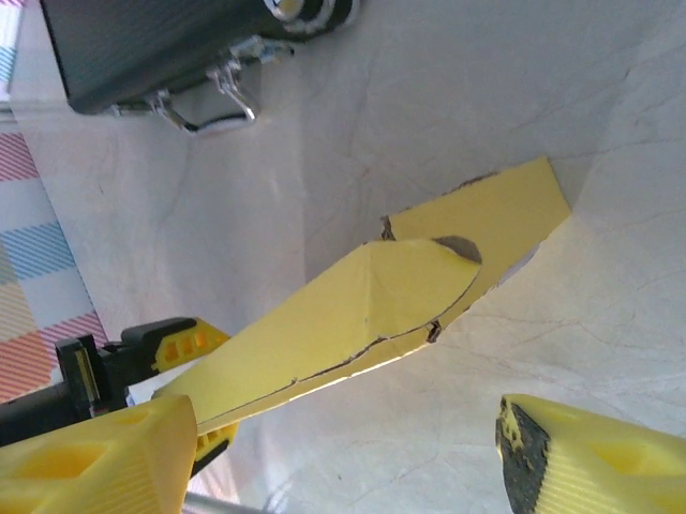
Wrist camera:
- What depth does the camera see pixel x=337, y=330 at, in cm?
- 10.6 cm
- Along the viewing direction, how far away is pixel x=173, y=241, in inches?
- 17.8 in
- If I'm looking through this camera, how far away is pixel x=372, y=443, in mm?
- 330 mm
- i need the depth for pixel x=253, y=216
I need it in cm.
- 35.0 cm
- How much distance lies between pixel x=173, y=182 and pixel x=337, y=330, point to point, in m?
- 0.368 m
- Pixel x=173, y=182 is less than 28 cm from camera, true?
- no
